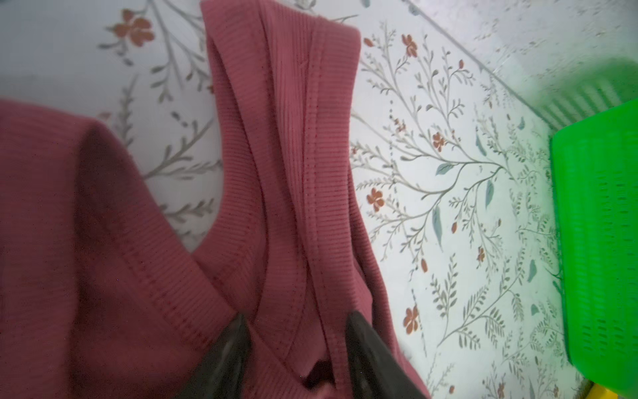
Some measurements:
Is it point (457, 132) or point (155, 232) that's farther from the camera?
point (457, 132)
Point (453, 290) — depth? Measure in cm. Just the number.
17
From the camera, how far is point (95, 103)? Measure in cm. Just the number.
8
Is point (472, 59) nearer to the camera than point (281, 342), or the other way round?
point (281, 342)
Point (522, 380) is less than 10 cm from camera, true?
no
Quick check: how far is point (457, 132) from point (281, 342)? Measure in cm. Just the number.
21
